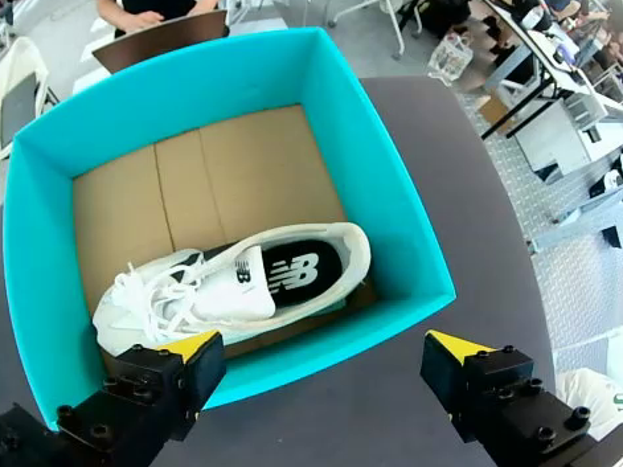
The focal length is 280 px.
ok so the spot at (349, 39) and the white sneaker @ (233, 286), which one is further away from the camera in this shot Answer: Looks like the spot at (349, 39).
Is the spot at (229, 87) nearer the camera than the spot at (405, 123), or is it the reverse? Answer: The nearer one is the spot at (229, 87).
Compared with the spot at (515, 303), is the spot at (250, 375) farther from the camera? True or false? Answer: false
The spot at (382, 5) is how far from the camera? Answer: Somewhere near 1.287m.
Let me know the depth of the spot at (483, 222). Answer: About 0.384m.
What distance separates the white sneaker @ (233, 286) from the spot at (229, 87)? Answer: Somewhere around 0.228m.
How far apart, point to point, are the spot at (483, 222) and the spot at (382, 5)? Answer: They're about 1.699m apart.
